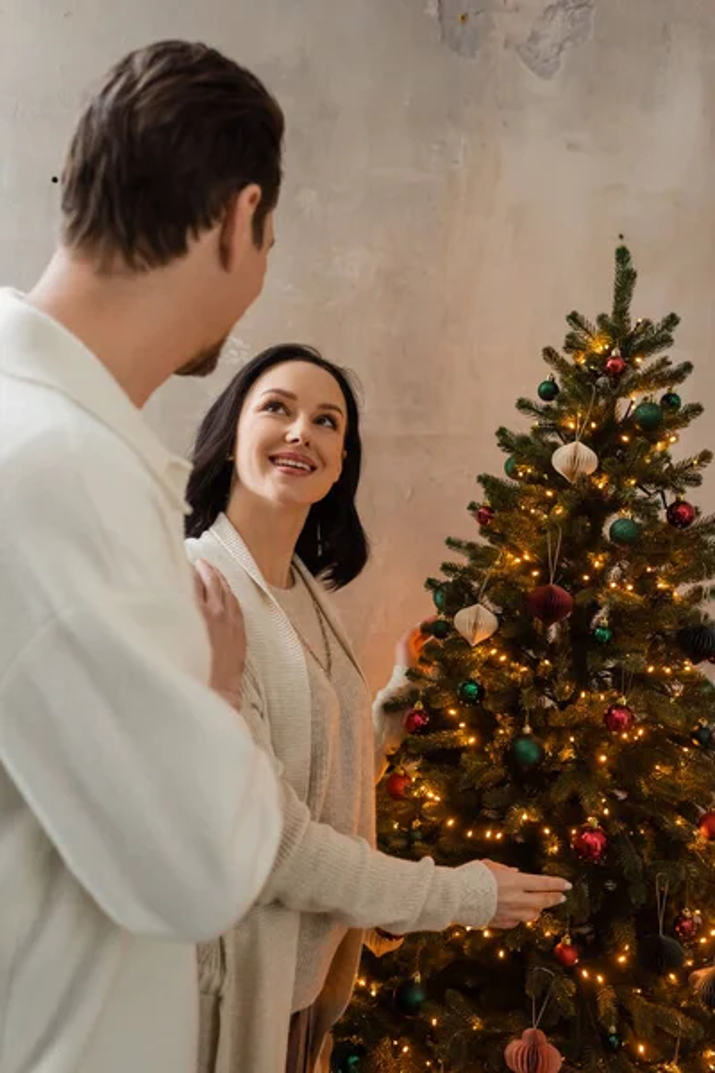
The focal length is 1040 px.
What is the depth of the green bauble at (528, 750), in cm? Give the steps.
Edges: (526, 733), (526, 768)
Actual size: about 7.2 cm
Apparent size = 768 - 733 = 35 px
Distance = focal length * actual size / apparent size = 1040 * 7.2 / 35 = 213.9 cm
